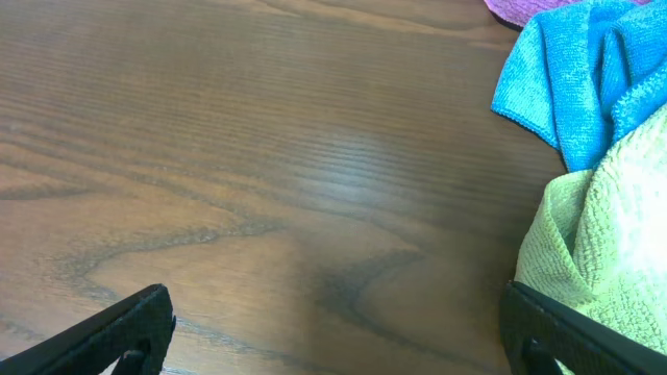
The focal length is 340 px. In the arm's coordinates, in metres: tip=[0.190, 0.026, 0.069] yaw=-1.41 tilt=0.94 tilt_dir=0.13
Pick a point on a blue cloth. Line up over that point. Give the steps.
Blue cloth: at (584, 72)
Going straight down, the gripper lands at: (324, 337)
Error right in the picture ~ 0.150 m
Error up in the picture ~ 0.141 m
Picture right, in the arm's axes = (cos(yaw), sin(yaw)) = (cos(-1.41), sin(-1.41)) = (0.160, -0.987)
Picture up, in the arm's axes = (-sin(yaw), cos(yaw)) = (0.987, 0.160)
Move = error right * picture right + error up * picture up = 0.150 * (0.160, -0.987) + 0.141 * (0.987, 0.160) = (0.163, -0.125) m
Goal = tip + move = (0.190, 0.026) + (0.163, -0.125) = (0.353, -0.099) m
Distance to move = sqrt(0.163**2 + (-0.125)**2) = 0.205 m
Lined up before the move (within 0.02 m)? 0.205 >= 0.02, so no
